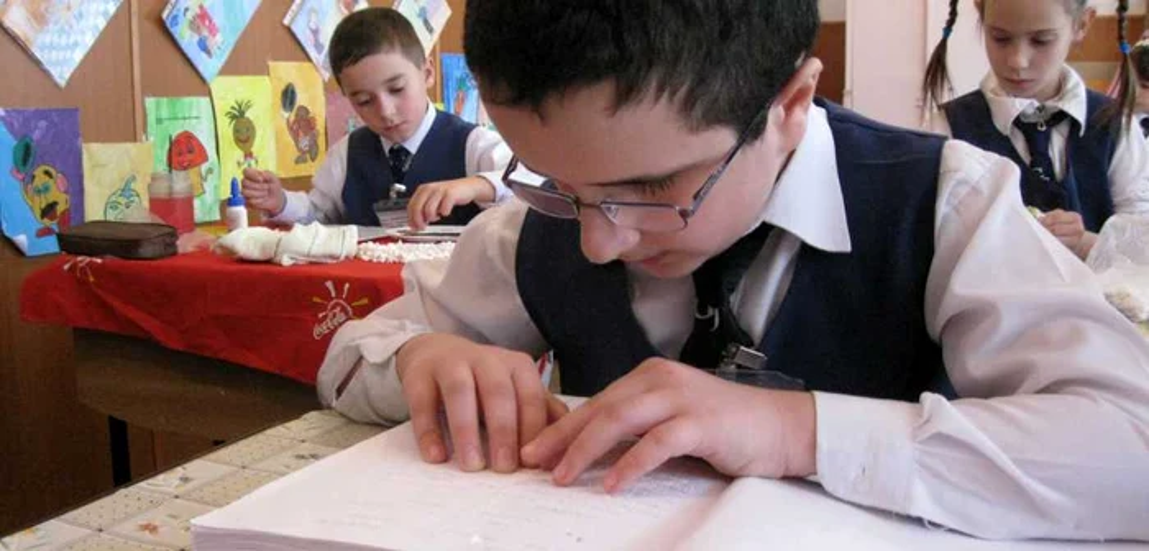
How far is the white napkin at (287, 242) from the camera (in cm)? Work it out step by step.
Edge pixels: (216, 245), (358, 235)
True span ≈ 20.0 cm
Span in pixels = √((358 - 216)² + (245 - 235)²) = 142 px
Focal length ≈ 1080 px
Depth = focal length · true span / span in pixels = 1080 · 20.0 / 142 = 152.1 cm
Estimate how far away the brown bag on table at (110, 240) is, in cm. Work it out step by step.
Edge pixels: (57, 237), (177, 242)
True span ≈ 17.7 cm
Span in pixels = √((177 - 57)² + (242 - 237)²) = 120 px
Depth = focal length · true span / span in pixels = 1080 · 17.7 / 120 = 159.3 cm
